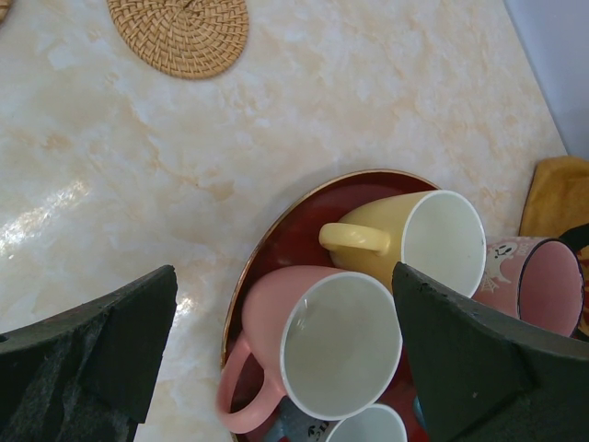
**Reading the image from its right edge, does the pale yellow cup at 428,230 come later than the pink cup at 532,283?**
yes

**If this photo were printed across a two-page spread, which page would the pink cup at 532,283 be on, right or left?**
right

